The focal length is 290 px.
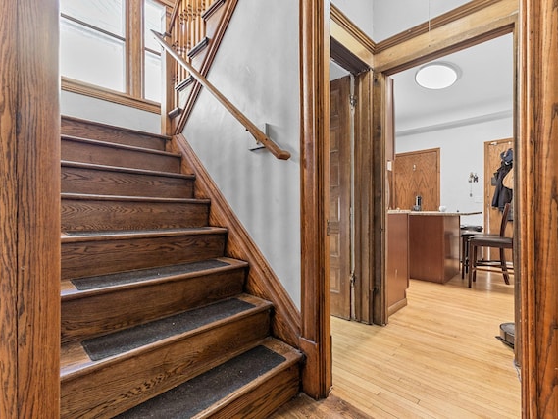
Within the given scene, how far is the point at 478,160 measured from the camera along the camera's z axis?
4.79 metres

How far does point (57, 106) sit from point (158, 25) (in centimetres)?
394

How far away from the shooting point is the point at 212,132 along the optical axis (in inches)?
83.4

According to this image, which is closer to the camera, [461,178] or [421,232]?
[421,232]

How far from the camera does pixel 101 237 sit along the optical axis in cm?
137

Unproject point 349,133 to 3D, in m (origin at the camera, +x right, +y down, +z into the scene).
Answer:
(0.57, -0.61, 2.28)

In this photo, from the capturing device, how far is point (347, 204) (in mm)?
2312

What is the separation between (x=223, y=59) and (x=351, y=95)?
1.02 m

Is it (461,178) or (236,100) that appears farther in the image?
(461,178)

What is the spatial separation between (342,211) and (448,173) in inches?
152

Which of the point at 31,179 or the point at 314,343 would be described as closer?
the point at 31,179

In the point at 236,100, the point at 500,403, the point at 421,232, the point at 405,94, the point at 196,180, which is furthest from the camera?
the point at 405,94

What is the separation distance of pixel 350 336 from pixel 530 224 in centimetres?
163

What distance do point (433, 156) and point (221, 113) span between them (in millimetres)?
4677

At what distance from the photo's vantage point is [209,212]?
208cm

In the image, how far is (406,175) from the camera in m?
5.67

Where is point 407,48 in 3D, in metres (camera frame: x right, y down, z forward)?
(0.95, -1.19, 2.09)

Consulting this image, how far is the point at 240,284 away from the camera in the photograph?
5.52 feet

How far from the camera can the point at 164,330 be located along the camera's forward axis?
123cm

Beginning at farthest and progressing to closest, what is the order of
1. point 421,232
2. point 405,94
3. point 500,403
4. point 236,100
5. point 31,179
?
point 405,94, point 421,232, point 236,100, point 500,403, point 31,179

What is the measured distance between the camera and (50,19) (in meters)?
0.64

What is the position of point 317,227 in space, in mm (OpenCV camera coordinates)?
(183, 84, 1356)

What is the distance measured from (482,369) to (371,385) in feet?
2.29
